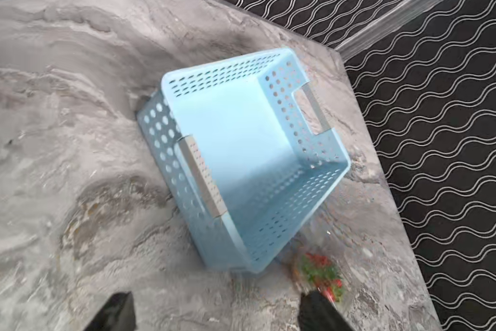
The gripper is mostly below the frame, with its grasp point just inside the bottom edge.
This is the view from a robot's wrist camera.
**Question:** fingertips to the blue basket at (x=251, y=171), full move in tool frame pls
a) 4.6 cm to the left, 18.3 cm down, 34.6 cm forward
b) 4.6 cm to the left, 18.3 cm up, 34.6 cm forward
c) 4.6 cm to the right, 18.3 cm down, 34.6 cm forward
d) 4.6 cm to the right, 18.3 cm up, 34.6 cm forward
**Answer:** c

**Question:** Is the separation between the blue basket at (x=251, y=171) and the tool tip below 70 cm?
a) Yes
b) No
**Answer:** a

